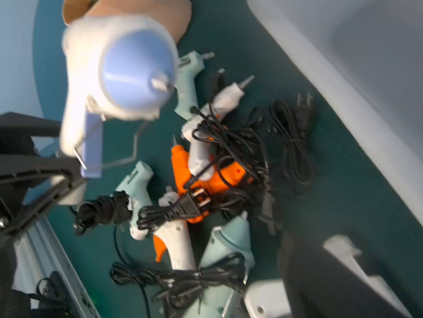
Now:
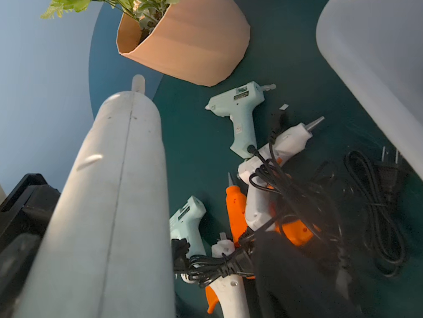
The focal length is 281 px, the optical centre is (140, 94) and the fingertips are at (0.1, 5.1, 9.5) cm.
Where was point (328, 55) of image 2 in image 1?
[257, 11]
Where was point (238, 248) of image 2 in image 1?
[183, 195]
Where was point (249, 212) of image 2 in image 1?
[191, 161]
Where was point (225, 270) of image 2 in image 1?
[171, 215]
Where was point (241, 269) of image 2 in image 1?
[185, 211]
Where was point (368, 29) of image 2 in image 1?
out of view
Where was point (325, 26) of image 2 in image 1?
out of view
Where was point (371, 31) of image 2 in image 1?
out of view
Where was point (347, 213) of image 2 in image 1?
[270, 152]
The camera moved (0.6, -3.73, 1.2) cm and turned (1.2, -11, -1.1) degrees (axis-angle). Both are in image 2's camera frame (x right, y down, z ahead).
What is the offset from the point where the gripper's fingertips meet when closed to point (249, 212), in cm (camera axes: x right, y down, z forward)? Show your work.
In image 1: (191, 161)
Lens distortion: small, but non-square pixels can throw off triangulation
Depth ≈ 31.8 cm
Right of the camera ≈ 12.3 cm
Down from the camera ≈ 12.5 cm
From the fingertips = (right, down, depth) − fingertips = (12.3, 12.5, 31.8) − (0.1, 5.1, 9.5) = (12.2, 7.4, 22.3) cm
Between the fingers? no
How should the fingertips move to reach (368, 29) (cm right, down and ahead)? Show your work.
In image 1: out of view, so can't triangulate
Depth ≈ 24.2 cm
Right of the camera ≈ 19.6 cm
Down from the camera ≈ -5.1 cm
From the fingertips = (right, down, depth) − fingertips = (19.6, -5.1, 24.2) − (0.1, 5.1, 9.5) = (19.5, -10.2, 14.7) cm
Between the fingers? no
